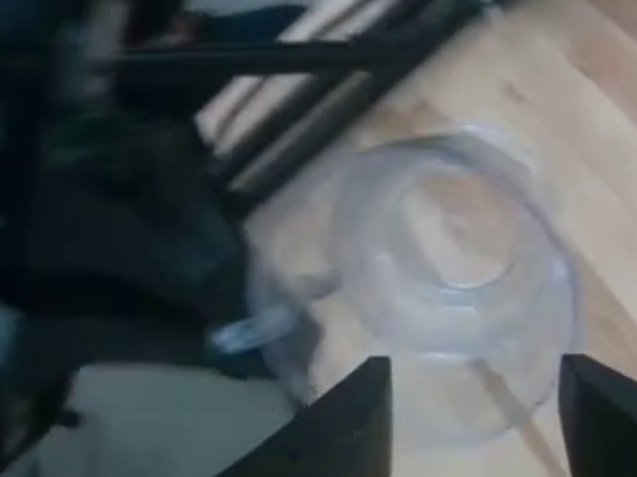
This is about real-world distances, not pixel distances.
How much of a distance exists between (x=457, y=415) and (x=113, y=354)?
294 millimetres

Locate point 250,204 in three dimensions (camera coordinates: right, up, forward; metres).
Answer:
(-0.064, 0.033, 0.626)

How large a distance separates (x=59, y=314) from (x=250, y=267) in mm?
49

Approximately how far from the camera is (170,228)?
169mm

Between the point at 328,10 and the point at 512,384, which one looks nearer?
the point at 512,384

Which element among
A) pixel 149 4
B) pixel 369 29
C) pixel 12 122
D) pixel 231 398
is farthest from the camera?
pixel 231 398

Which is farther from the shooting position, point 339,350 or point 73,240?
point 339,350

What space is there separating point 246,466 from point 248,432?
1.650 m

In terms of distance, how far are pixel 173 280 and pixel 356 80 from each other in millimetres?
449

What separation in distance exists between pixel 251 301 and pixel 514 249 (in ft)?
1.011

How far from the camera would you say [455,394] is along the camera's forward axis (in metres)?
0.418

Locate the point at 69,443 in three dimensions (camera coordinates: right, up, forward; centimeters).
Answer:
(-78.1, -65.7, 207.4)

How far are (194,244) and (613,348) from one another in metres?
0.298

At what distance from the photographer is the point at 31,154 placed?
0.519ft

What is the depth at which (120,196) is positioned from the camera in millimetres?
166

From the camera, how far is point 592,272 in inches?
15.40

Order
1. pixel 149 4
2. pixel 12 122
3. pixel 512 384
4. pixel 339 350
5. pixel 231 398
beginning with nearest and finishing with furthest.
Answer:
pixel 12 122 → pixel 149 4 → pixel 512 384 → pixel 339 350 → pixel 231 398

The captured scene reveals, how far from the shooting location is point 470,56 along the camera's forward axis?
53.3cm

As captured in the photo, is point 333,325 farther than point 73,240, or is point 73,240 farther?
point 333,325

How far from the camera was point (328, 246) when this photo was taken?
1.793ft

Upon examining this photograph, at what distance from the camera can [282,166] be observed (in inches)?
23.96

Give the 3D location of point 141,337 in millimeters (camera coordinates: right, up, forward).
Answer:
(-46, -27, 173)

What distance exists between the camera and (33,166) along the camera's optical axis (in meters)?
0.159
